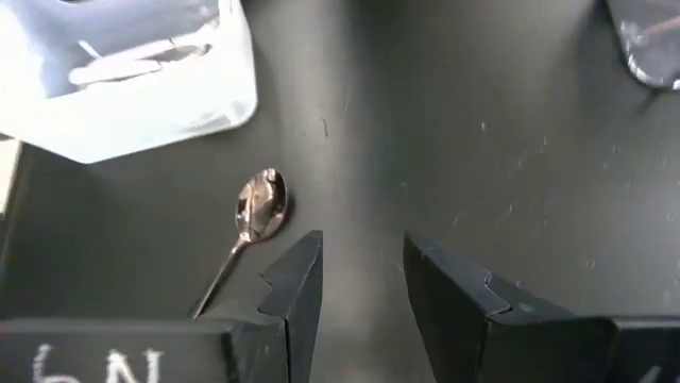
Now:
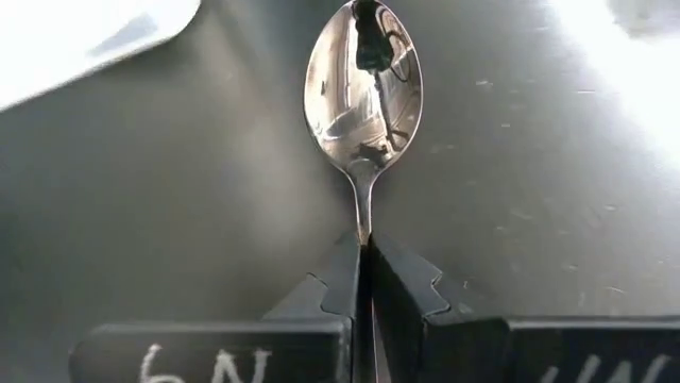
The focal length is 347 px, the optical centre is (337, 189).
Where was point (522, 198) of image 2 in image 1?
hidden
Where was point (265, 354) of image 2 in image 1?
on the gripper
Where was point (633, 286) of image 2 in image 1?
hidden
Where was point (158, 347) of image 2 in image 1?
on the gripper
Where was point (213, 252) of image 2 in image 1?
[229, 243]
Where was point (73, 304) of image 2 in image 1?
[154, 253]
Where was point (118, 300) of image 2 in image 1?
[175, 257]
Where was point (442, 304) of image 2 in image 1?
on the gripper
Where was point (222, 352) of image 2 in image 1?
on the gripper
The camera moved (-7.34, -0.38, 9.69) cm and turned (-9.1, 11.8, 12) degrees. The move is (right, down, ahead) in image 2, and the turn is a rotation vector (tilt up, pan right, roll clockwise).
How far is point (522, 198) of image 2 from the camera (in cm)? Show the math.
Match in image 1: hidden, so can't triangulate
Depth by eye: about 14.5 cm
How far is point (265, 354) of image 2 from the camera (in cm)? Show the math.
Match in image 1: it moves with the camera, so can't triangulate
Depth by eye: about 3.4 cm
